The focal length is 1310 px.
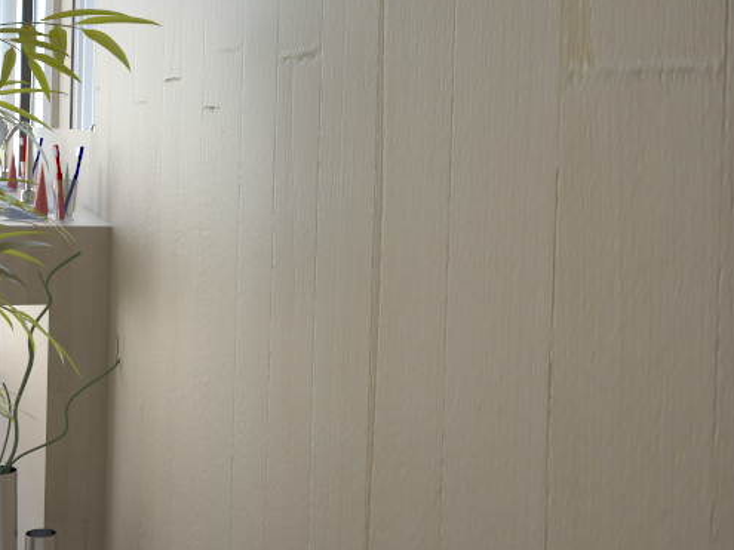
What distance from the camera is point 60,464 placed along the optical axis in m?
2.97

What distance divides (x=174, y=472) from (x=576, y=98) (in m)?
1.48

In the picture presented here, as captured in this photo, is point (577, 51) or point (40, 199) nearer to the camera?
point (577, 51)

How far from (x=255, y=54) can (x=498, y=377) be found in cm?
81

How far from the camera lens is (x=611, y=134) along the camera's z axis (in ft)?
2.56

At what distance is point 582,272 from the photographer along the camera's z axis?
0.82m

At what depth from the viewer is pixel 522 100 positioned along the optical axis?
2.94ft

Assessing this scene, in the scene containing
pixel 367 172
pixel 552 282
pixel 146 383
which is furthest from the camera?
pixel 146 383

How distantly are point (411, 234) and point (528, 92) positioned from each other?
0.25 metres

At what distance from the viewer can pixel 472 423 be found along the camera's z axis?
989mm

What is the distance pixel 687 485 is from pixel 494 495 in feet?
0.84

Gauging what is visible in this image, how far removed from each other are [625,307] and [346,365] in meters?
0.54

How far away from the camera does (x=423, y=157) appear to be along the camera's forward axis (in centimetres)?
108

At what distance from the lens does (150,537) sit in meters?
2.40

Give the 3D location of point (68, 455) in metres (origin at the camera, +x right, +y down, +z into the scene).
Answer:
(-0.67, 0.40, 2.97)

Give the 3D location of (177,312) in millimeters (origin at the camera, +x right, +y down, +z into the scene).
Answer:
(-310, 60, 2151)

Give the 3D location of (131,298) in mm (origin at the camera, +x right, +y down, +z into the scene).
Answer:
(-475, 47, 2643)

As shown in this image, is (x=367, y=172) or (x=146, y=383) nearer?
(x=367, y=172)

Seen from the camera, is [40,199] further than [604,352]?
Yes

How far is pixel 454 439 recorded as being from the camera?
3.35ft

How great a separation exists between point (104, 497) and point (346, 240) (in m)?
1.90

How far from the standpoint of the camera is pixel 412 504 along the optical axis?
1110 mm

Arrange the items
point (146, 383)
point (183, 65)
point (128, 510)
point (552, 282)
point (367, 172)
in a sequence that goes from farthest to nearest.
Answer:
point (128, 510), point (146, 383), point (183, 65), point (367, 172), point (552, 282)
